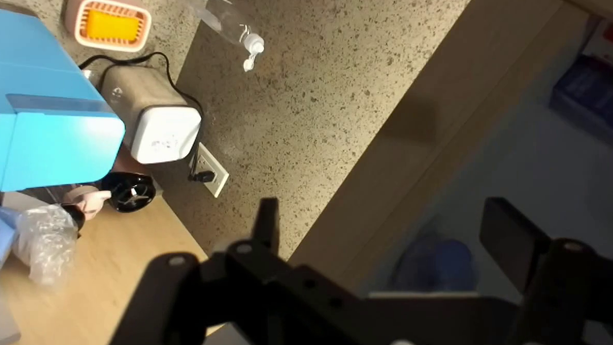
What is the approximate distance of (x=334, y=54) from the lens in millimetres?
656

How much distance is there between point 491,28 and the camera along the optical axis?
0.26 meters

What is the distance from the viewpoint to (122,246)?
2.618 feet

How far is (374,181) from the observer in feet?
1.05

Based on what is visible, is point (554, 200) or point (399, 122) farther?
point (554, 200)

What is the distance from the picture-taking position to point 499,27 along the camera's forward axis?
0.25 meters

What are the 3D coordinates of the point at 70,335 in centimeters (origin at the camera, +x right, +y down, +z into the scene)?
(-38.4, 26.6, 62.0)

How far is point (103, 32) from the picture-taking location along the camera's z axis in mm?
677

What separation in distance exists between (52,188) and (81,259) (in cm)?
14.7

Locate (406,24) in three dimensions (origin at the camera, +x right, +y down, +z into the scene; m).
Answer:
(0.155, -0.229, 0.585)

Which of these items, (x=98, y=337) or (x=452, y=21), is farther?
(x=98, y=337)

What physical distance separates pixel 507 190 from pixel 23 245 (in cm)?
70.8

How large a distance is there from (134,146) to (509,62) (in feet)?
2.16

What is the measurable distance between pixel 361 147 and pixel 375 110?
2.67 inches

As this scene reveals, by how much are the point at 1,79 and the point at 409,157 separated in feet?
1.51

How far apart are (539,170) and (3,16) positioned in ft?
2.52

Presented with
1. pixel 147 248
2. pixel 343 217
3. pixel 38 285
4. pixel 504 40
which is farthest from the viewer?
pixel 147 248

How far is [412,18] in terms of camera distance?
0.58 m

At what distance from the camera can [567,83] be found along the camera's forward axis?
34.6cm

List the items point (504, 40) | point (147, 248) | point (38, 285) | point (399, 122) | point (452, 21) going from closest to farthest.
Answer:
1. point (504, 40)
2. point (399, 122)
3. point (452, 21)
4. point (38, 285)
5. point (147, 248)

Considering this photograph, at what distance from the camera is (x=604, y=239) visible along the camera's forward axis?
45.0cm

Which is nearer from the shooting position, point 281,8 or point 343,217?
point 343,217

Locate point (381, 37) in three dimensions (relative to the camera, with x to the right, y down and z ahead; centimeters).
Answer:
(12.1, -21.7, 60.8)
